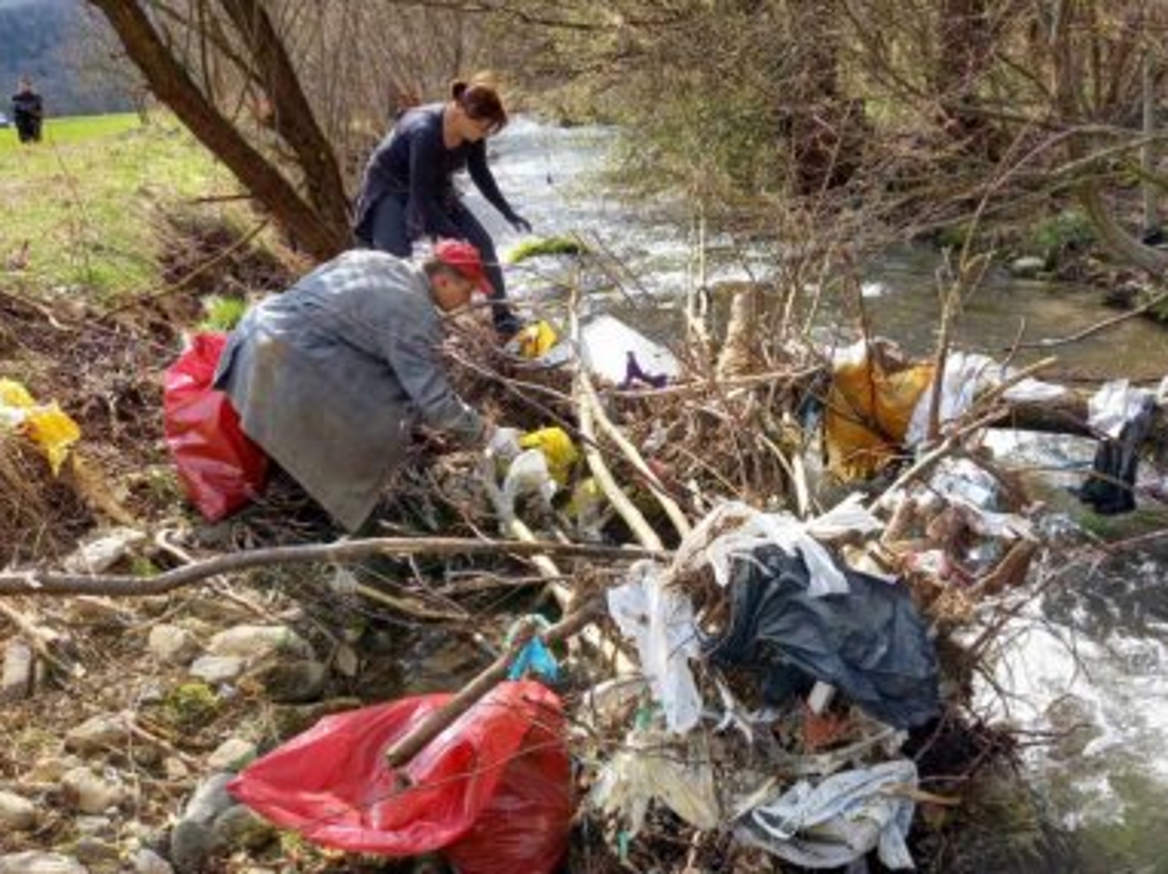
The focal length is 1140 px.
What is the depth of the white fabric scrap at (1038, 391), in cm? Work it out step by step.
Edge pixels: (1002, 392), (1068, 390)
True size ≈ 29.5 cm
Size in pixels = √((1068 - 1002)² + (392 - 390)²) = 66 px
Distance from the camera = focal length × true size / size in pixels = 1140 × 29.5 / 66 = 509.5 cm
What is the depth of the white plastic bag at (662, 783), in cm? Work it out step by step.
Edge pixels: (590, 786), (717, 786)
True size ≈ 31.1 cm
Size in pixels = 717 - 590 = 127 px
Distance from the camera = focal length × true size / size in pixels = 1140 × 31.1 / 127 = 279.2 cm
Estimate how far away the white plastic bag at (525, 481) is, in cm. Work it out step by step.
Edge pixels: (541, 450), (541, 503)
True size ≈ 20.4 cm
Size in pixels = 503 - 450 = 53 px
Distance from the camera = focal length × true size / size in pixels = 1140 × 20.4 / 53 = 438.8 cm
